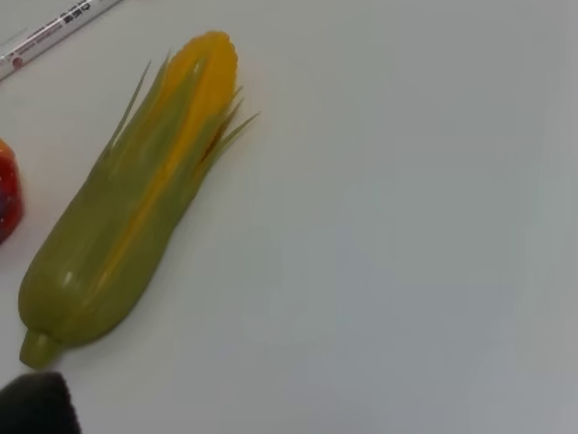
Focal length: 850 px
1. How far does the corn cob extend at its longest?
20.3 cm
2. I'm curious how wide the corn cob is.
5.0 cm
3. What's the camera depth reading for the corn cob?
42.7 cm
